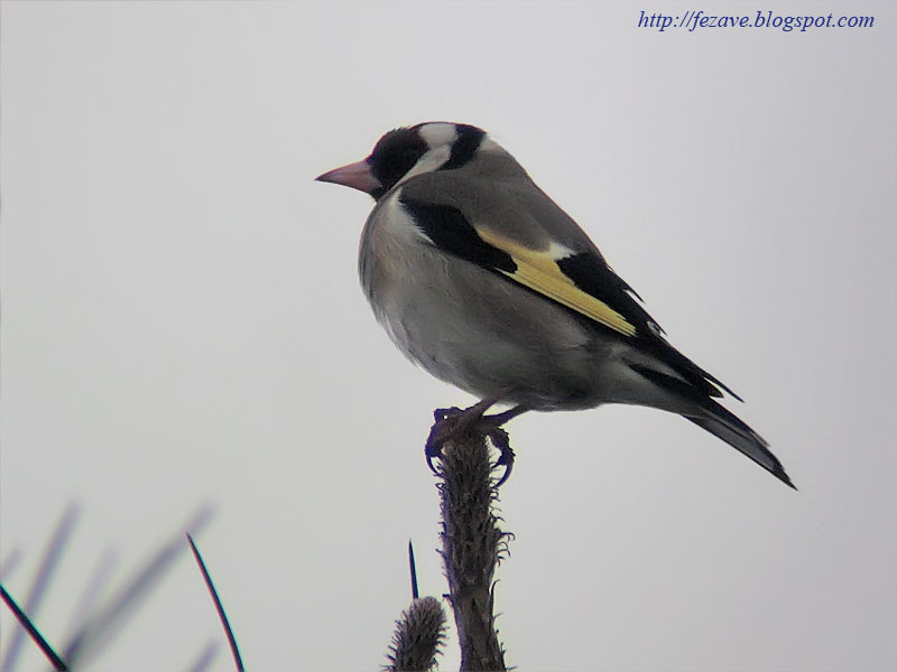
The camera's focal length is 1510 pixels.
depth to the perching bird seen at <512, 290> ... 33 cm
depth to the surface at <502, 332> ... 32 cm
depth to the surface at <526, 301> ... 33 cm
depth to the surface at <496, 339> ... 32 cm
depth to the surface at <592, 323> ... 32 cm
